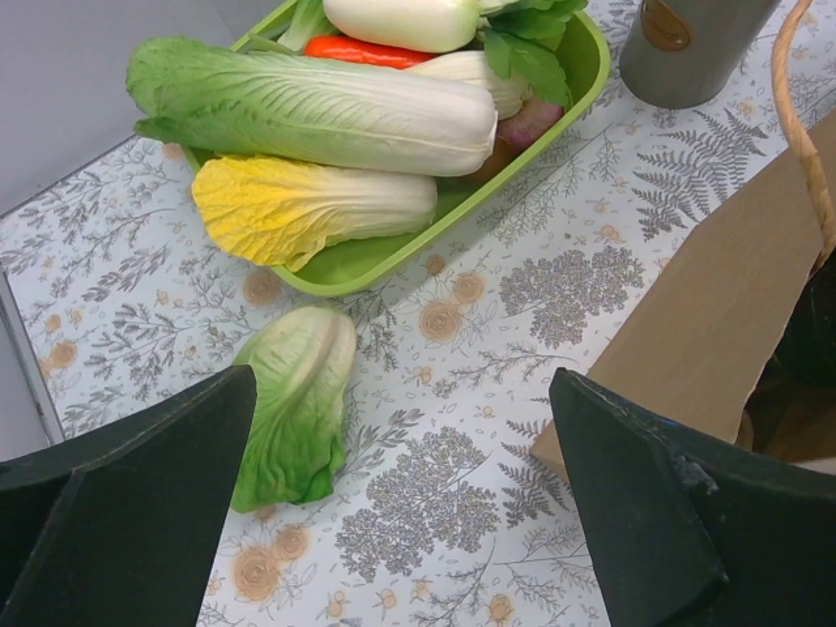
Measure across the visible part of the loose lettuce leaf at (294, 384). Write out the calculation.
Actual span ≈ 15.8 cm
Edge pixels: (291, 503), (296, 309)
Apparent span = √((296 − 291)² + (503 − 309)²) = 194 px
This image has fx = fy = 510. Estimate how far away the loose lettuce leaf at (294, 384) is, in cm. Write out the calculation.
Distance = focal length × actual span / apparent span = 510 × 15.8 / 194 = 41.5 cm
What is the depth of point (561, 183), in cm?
49.7
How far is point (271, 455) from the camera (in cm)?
39.5
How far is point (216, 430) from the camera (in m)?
0.121
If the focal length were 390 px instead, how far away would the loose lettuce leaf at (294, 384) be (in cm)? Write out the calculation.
Distance = focal length × actual span / apparent span = 390 × 15.8 / 194 = 31.8 cm
